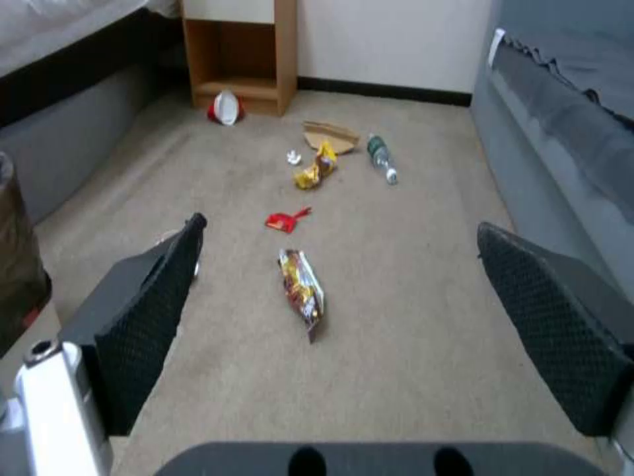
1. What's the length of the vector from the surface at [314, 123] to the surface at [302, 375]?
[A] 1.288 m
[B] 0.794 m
B
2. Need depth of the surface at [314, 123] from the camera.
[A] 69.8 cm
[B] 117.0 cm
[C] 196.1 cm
B
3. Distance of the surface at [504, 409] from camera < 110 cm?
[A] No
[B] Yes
B
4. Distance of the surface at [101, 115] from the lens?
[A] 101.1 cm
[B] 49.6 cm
A
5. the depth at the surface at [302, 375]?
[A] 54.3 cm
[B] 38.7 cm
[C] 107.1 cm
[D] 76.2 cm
A
